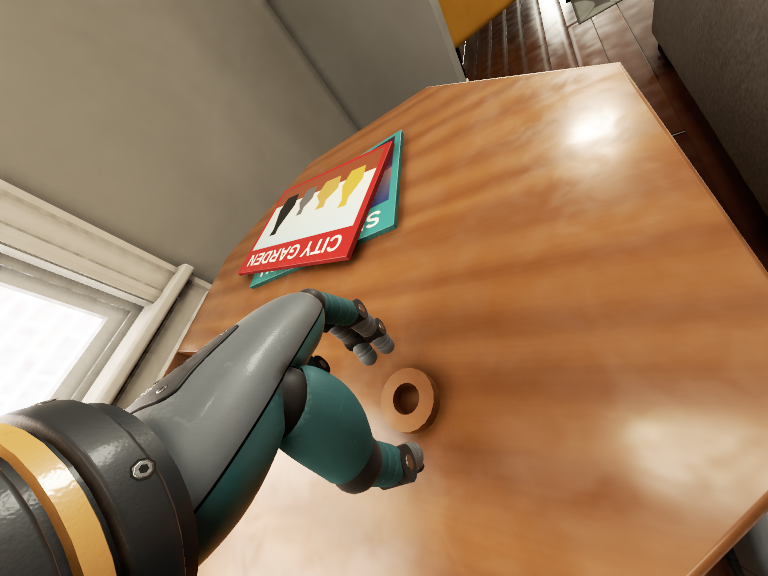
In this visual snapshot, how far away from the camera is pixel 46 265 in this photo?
0.527 m

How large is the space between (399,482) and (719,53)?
971 mm

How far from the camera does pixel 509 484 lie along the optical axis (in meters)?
0.147

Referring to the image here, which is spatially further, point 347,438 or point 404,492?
point 404,492

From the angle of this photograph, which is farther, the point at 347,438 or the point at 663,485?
the point at 663,485

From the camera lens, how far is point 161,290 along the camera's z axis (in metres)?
0.630

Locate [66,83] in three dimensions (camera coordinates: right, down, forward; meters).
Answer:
(-0.659, -0.424, 0.561)

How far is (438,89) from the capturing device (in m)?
0.437

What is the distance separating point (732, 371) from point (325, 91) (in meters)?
1.496

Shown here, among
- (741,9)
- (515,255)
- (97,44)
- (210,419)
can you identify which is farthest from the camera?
(97,44)

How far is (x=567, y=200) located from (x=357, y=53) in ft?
4.203

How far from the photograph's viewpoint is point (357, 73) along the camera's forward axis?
116.3 centimetres

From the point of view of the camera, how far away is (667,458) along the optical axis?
121mm

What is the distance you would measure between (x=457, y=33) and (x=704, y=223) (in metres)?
1.689

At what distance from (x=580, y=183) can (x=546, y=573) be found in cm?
24.3

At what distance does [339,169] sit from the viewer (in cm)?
46.6

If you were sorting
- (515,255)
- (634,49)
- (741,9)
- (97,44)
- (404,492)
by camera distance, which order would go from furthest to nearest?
1. (634,49)
2. (97,44)
3. (741,9)
4. (515,255)
5. (404,492)

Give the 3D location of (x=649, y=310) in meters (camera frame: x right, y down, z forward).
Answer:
(0.147, 0.012, 0.149)

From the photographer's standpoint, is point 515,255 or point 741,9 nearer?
point 515,255

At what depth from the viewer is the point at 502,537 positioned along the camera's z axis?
138 millimetres

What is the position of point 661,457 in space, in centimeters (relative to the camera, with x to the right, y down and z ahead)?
(12.5, 7.6, 12.2)

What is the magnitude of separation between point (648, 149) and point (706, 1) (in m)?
0.779

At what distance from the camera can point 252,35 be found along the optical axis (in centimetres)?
94.4
